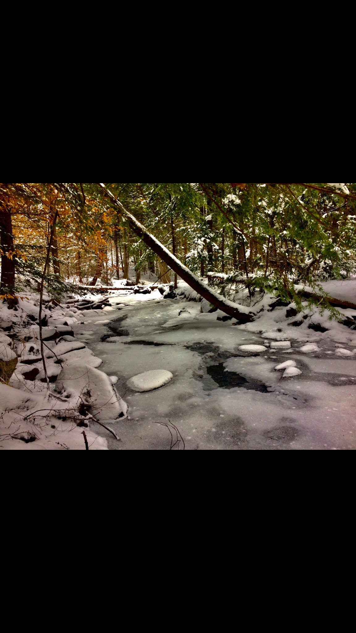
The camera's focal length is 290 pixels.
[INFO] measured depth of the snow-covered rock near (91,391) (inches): 158
